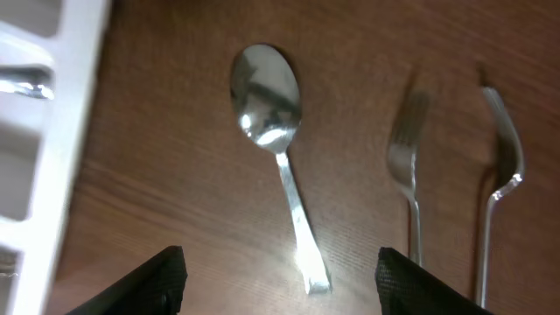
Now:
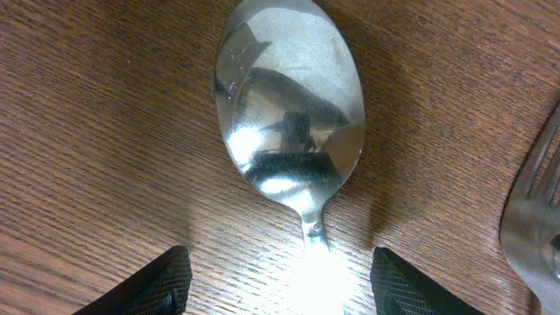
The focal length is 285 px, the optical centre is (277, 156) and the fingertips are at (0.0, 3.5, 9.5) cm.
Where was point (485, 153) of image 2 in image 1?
[373, 120]
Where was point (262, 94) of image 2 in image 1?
[253, 96]
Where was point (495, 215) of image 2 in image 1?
[383, 155]
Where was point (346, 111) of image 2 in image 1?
[292, 104]
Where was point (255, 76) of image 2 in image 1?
[250, 86]
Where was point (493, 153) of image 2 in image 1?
[377, 120]
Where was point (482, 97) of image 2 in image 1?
[368, 91]
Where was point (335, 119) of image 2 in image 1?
[287, 108]
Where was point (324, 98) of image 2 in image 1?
[281, 99]
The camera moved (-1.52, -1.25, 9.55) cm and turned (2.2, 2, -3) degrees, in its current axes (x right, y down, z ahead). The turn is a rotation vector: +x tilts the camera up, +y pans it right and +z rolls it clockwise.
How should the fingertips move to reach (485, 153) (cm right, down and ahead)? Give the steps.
In image 1: (373, 120)
Lens distortion: small
Corrected for the turn = (373, 120) rotated by (-2.2, -2, 3) degrees = (363, 136)
Disparity in x = 363 - 485 = -122 px
Pixels from centre = 363 - 277 = 86 px
Depth = (focal length × move right - pixels from centre × move ahead) / disparity = (285 × (-1.52) - 86 × 9.55) / (-122) = (-433.2 - 821.3) / (-122) = -1254.5 / (-122) = 10.3 cm
Right of the camera = (x - centre x) × depth / focal length = (485 - 277) × 10.3 / 285 = 7.5 cm
Down from the camera = (y - centre y) × depth / focal length = (153 - 156) × 10.3 / 285 = -0.1 cm
From the fingertips = (right, down, depth) - fingertips = (7.5, -0.1, 10.3) - (0.0, 3.5, 9.5) = (7.5, -3.6, 0.8) cm
Between the fingers? no
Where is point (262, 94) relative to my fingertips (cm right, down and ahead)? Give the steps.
In image 1: (253, 96)
Lens distortion: small
Corrected for the turn = (253, 96) rotated by (-2.2, -2, 3) degrees = (246, 106)
Disparity in x = 246 - 262 = -16 px
Pixels from centre = 246 - 277 = -31 px
Depth = (focal length × move right - pixels from centre × move ahead) / disparity = (285 × (-1.52) - (-31) × 9.55) / (-16) = (-433.2 - (-296.05)) / (-16) = -137.15 / (-16) = 8.6 cm
Right of the camera = (x - centre x) × depth / focal length = (262 - 277) × 8.6 / 285 = -0.5 cm
Down from the camera = (y - centre y) × depth / focal length = (94 - 156) × 8.6 / 285 = -1.9 cm
From the fingertips = (right, down, depth) - fingertips = (-0.5, -1.9, 8.6) - (0.0, 3.5, 9.5) = (-0.5, -5.4, -0.9) cm
Between the fingers? no
